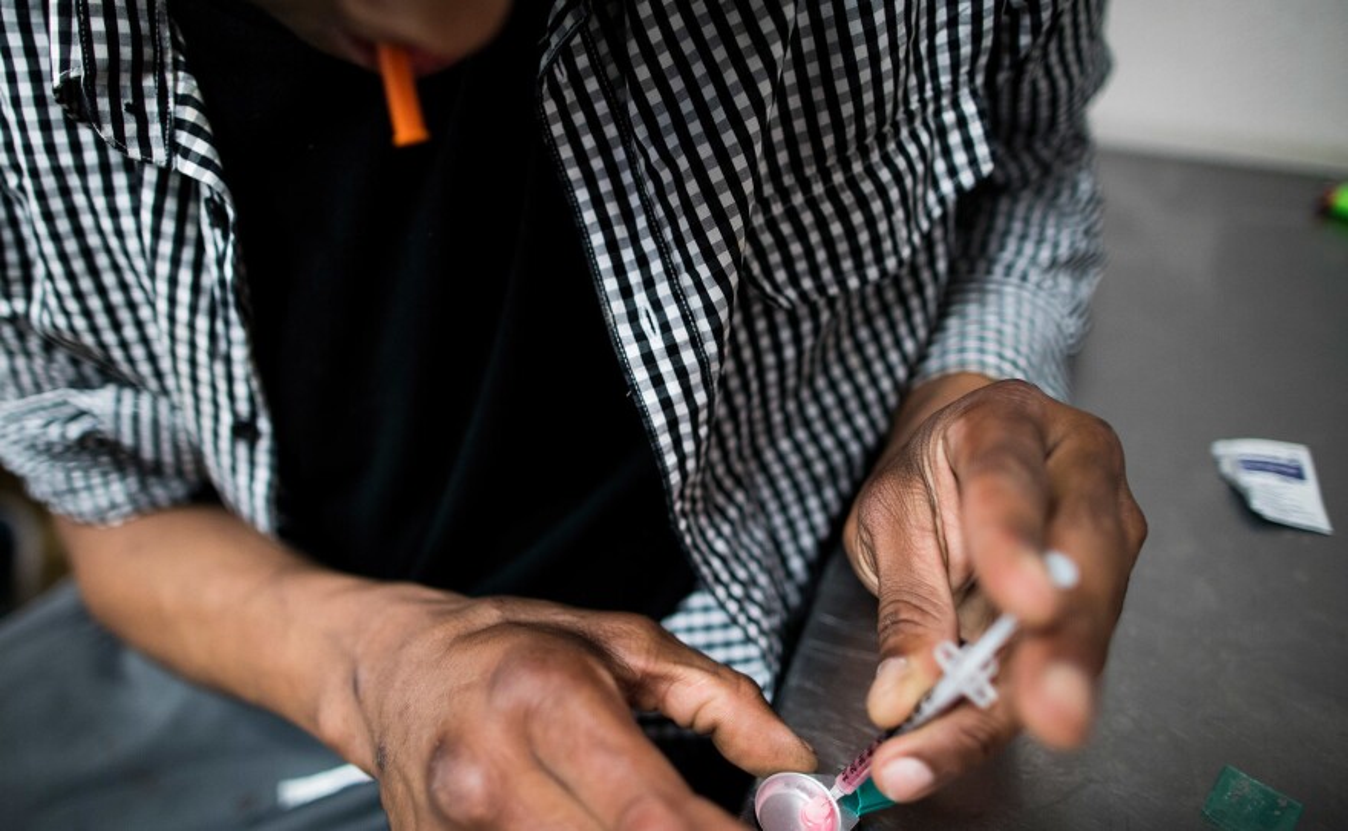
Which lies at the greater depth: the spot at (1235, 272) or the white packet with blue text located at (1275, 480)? the spot at (1235, 272)
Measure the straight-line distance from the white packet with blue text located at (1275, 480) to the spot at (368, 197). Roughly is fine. 0.31 meters
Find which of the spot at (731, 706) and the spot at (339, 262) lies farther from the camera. the spot at (339, 262)
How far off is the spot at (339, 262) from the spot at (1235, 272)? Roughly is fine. 0.39 meters
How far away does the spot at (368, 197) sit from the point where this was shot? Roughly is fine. 0.35 meters
